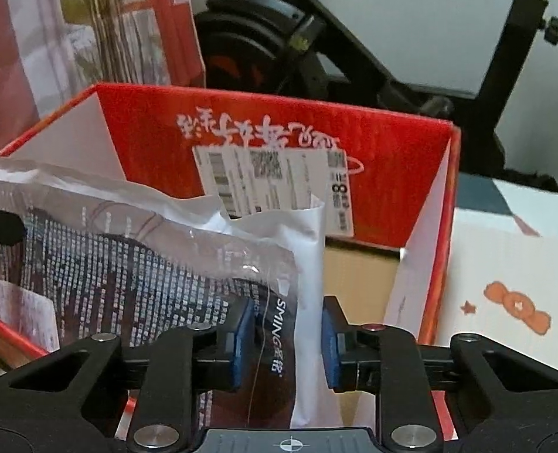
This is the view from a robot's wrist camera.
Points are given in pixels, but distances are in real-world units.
Q1. Judging from the image, how far is pixel column 465, row 46 from pixel column 316, row 316? Reply in plain English.
A1. 1024 mm or so.

Q2. depth from camera for pixel column 465, row 46
Reply in plain English.
A2. 943 mm, roughly.

Q3. Measure pixel column 502, row 131 to pixel column 110, row 299, straight line. Reply in plain English.
A3. I'd say 1123 mm.

